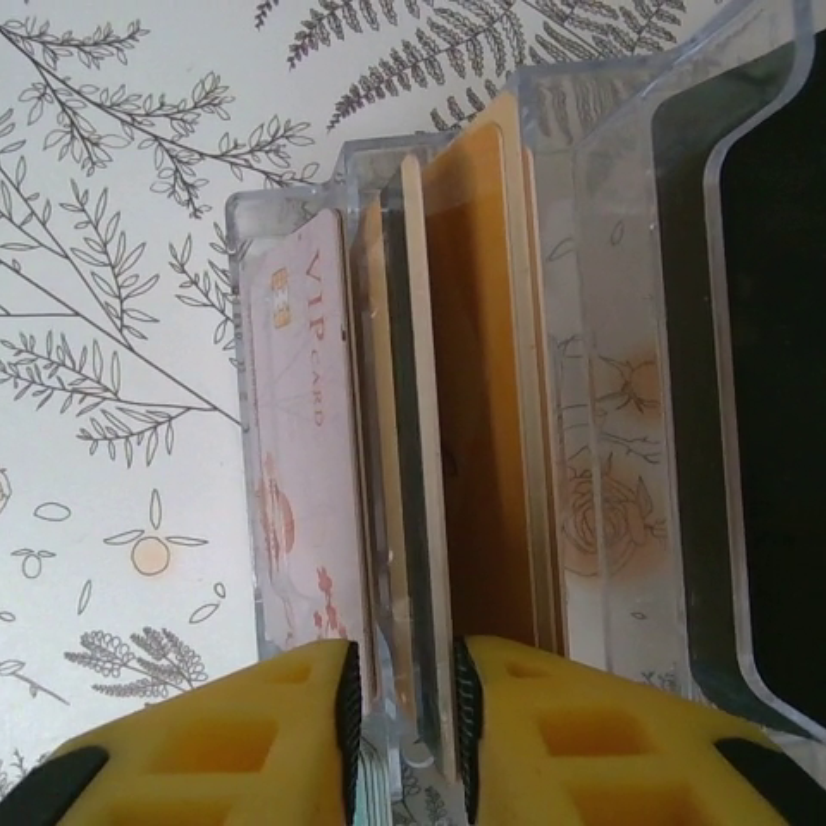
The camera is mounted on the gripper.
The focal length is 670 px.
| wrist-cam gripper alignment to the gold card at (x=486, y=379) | right: 1.1 centimetres, up: 3.7 centimetres |
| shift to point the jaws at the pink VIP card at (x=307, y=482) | left: 1.7 centimetres, up: 1.1 centimetres |
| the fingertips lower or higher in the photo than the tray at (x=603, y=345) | lower |
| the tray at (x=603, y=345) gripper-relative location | right: 5.0 centimetres, up: 1.6 centimetres, forward: 8.9 centimetres |
